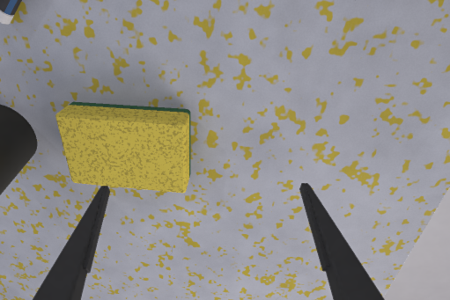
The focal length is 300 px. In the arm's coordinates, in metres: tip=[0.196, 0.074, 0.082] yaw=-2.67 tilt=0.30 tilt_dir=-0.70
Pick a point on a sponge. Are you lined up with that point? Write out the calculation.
Sponge: at (127, 145)
Going straight down, the gripper lands at: (219, 106)
Error right in the image ≈ -0.067 m
Error up in the image ≈ -0.022 m
Image right, in the arm's axes = (cos(yaw), sin(yaw)) = (cos(-2.67), sin(-2.67)) = (-0.891, -0.454)
Image up, in the arm's axes = (-sin(yaw), cos(yaw)) = (0.454, -0.891)
Move = error right * image right + error up * image up = -0.067 * (-0.891, -0.454) + (-0.022) * (0.454, -0.891) = (0.050, 0.050) m
Goal = tip + move = (0.196, 0.074) + (0.050, 0.050) = (0.246, 0.124) m
Distance to move = sqrt(0.050^2 + 0.050^2) = 0.071 m
Lined up (within 0.02 m)? 0.071 >= 0.02, so no
